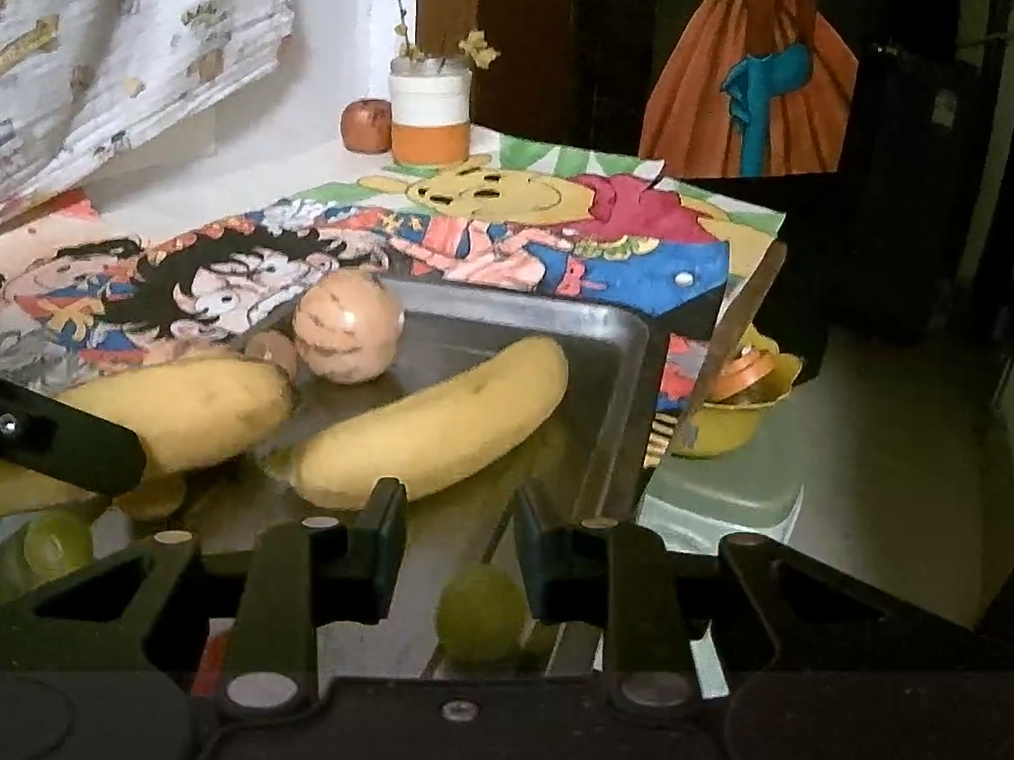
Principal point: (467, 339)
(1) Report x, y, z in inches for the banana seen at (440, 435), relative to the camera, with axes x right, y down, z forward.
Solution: [-0.3, 1.4, 9.5]
